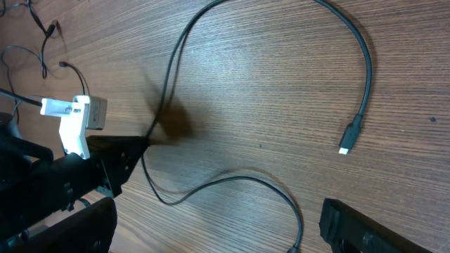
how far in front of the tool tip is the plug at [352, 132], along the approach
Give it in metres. 0.118 m
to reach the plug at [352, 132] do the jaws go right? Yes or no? yes
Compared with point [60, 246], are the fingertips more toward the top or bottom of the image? top
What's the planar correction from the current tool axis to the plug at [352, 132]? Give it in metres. 0.120 m right / 0.022 m down
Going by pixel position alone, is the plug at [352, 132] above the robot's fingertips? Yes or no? yes
